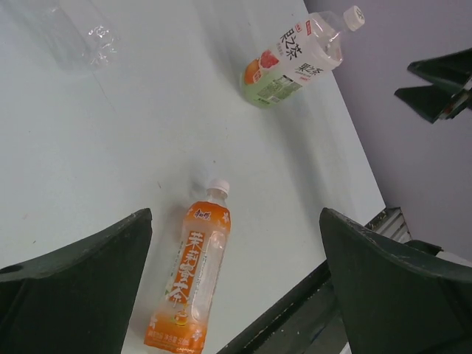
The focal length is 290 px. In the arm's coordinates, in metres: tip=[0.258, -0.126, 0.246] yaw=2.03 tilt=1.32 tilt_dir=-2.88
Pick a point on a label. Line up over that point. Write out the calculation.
Label: at (289, 64)
Spot straight below the gripper: (109, 255)
Error right in the image ≈ 0.203 m
Error up in the image ≈ 0.302 m
Image right, in the arm's axes = (cos(yaw), sin(yaw)) = (cos(2.03), sin(2.03)) = (-0.443, 0.896)
Image up, in the arm's axes = (-sin(yaw), cos(yaw)) = (-0.896, -0.443)
Move = error right × image right + error up × image up = 0.203 × (-0.443, 0.896) + 0.302 × (-0.896, -0.443) = (-0.361, 0.048) m
New position = tip + move = (0.258, -0.126) + (-0.361, 0.048) = (-0.103, -0.078) m
Distance to move = √((-0.361)² + 0.048²) = 0.364 m
Lined up already (within 0.02 m)? 0.364 ≥ 0.02, so no
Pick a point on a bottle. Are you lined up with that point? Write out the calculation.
Bottle: at (307, 51)
Spot straight below the gripper: (109, 255)
Error right in the image ≈ 0.205 m
Error up in the image ≈ 0.304 m
Image right, in the arm's axes = (cos(yaw), sin(yaw)) = (cos(2.03), sin(2.03)) = (-0.443, 0.896)
Image up, in the arm's axes = (-sin(yaw), cos(yaw)) = (-0.896, -0.443)
Move = error right × image right + error up × image up = 0.205 × (-0.443, 0.896) + 0.304 × (-0.896, -0.443) = (-0.363, 0.049) m
New position = tip + move = (0.258, -0.126) + (-0.363, 0.049) = (-0.105, -0.077) m
Distance to move = √((-0.363)² + 0.049²) = 0.366 m
Lined up (within 0.02 m)? 0.366 ≥ 0.02, so no
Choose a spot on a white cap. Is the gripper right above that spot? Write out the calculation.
White cap: at (355, 18)
Spot straight below the gripper: (109, 255)
Error right in the image ≈ 0.224 m
Error up in the image ≈ 0.319 m
Image right, in the arm's axes = (cos(yaw), sin(yaw)) = (cos(2.03), sin(2.03)) = (-0.443, 0.896)
Image up, in the arm's axes = (-sin(yaw), cos(yaw)) = (-0.896, -0.443)
Move = error right × image right + error up × image up = 0.224 × (-0.443, 0.896) + 0.319 × (-0.896, -0.443) = (-0.385, 0.059) m
New position = tip + move = (0.258, -0.126) + (-0.385, 0.059) = (-0.127, -0.067) m
Distance to move = √((-0.385)² + 0.059²) = 0.389 m
Lined up (within 0.02 m)? 0.389 ≥ 0.02, so no
